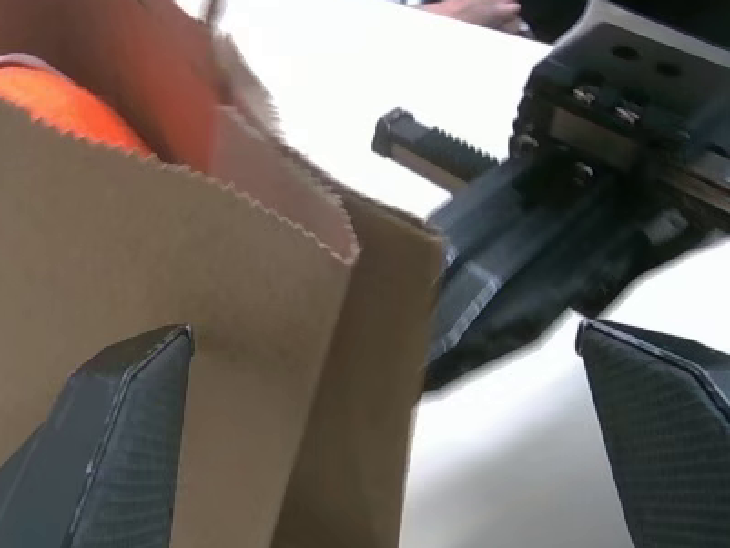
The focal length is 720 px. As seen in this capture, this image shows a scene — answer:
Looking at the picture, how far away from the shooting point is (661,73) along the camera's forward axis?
6.68 inches

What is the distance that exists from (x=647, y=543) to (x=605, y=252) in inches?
3.37

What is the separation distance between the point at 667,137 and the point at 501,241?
4.3 centimetres

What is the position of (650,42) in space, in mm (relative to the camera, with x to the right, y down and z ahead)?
(64, -53, 170)

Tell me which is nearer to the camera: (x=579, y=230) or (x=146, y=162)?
(x=146, y=162)

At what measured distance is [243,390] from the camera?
4.08 inches

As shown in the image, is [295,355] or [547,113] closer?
[295,355]

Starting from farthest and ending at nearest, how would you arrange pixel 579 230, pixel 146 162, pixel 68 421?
pixel 579 230
pixel 146 162
pixel 68 421

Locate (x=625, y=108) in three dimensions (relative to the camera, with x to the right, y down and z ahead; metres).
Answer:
(0.057, -0.037, 0.166)

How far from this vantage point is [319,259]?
92 millimetres

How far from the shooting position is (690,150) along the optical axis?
0.530ft

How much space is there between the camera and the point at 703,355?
0.271ft

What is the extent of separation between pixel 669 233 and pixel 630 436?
9.1 cm

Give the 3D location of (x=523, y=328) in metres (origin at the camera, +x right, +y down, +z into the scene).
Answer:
(0.030, 0.011, 0.143)

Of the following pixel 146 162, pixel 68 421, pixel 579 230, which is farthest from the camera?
pixel 579 230

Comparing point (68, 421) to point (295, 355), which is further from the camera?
point (295, 355)

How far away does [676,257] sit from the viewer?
175 mm

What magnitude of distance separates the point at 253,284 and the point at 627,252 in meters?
0.101

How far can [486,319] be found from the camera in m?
0.139

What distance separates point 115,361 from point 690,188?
13.3cm

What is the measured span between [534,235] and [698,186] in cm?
3.8

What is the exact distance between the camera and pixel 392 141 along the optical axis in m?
0.215

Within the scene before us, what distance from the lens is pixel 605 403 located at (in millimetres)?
99
